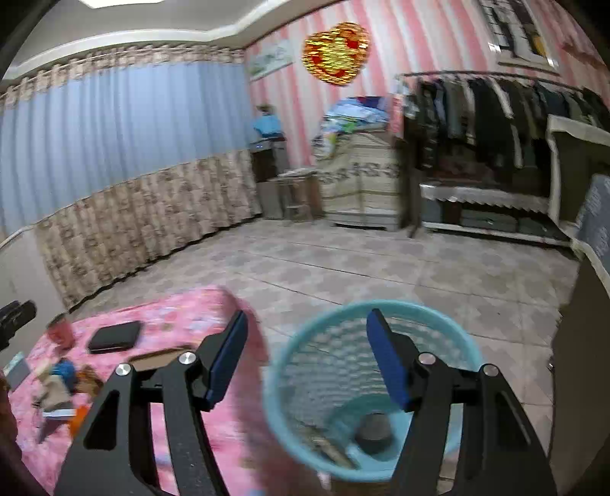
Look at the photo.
Q: Find a dark cylinder and give the pixel.
A: (x=375, y=433)
Q: Where in the image can you see the teal waste basket?
A: (x=366, y=389)
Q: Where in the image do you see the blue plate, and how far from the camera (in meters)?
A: No blue plate in view
Q: Say the depth of the spot at (x=253, y=179). Report lengths in meters. Just the number.
A: 3.03
